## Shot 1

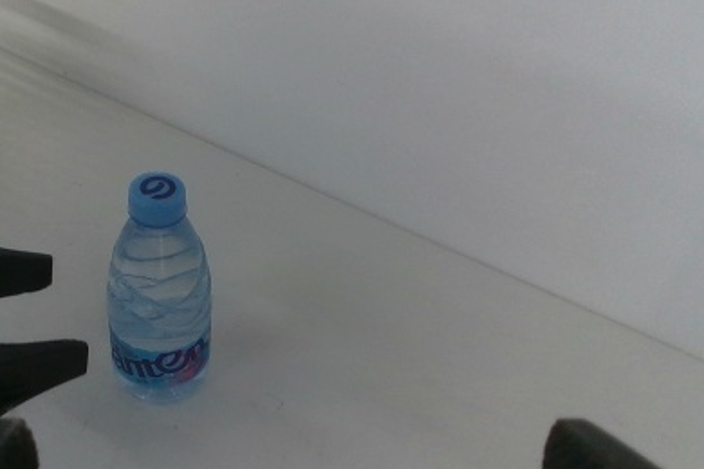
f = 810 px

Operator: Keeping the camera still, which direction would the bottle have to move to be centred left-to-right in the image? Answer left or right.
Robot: Right.
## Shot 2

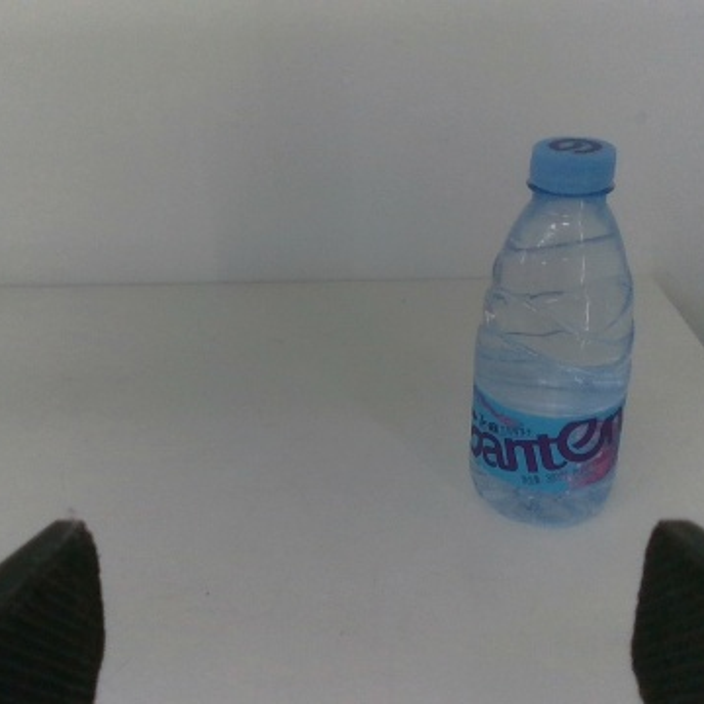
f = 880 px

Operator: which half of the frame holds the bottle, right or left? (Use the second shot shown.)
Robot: Right.
